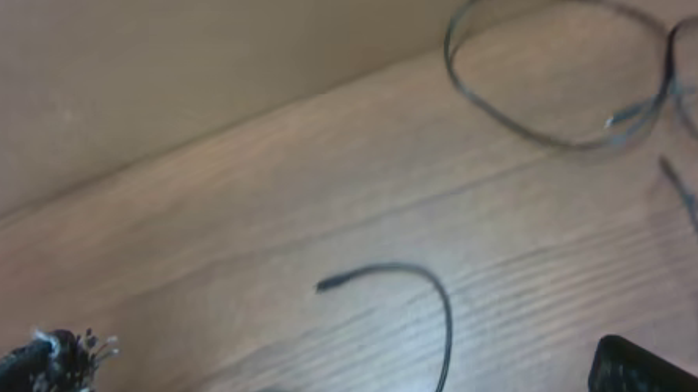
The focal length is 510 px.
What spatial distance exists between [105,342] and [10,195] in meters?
0.23

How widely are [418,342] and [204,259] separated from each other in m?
0.24

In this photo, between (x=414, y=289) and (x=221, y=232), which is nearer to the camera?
(x=414, y=289)

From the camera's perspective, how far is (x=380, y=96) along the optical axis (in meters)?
0.58

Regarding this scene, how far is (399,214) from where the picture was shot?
51.9 centimetres

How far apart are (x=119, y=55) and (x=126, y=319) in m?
0.27

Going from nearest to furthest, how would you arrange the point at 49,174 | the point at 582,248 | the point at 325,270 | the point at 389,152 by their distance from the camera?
the point at 582,248 → the point at 325,270 → the point at 389,152 → the point at 49,174

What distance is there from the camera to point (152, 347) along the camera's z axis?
0.52 meters

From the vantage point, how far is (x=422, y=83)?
1.869 feet

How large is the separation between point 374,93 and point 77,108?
1.031ft

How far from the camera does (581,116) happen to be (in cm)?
51.5

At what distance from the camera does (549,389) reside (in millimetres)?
433

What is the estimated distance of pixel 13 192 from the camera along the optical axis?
0.60 m

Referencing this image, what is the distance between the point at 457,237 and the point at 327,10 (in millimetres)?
255

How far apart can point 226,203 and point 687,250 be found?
452mm

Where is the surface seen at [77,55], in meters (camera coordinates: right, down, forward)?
(-0.247, -0.128, 0.453)

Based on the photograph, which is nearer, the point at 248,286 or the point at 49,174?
the point at 248,286

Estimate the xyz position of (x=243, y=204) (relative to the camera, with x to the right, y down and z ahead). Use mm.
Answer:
(-116, 9, 562)

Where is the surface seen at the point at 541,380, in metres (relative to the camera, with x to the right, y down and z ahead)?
(0.163, 0.155, 0.437)

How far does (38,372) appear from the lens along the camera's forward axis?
0.257 ft

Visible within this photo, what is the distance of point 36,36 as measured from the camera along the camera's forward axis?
42.3 centimetres

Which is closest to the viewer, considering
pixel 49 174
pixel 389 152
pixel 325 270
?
pixel 325 270

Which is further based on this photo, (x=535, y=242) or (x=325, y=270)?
(x=325, y=270)
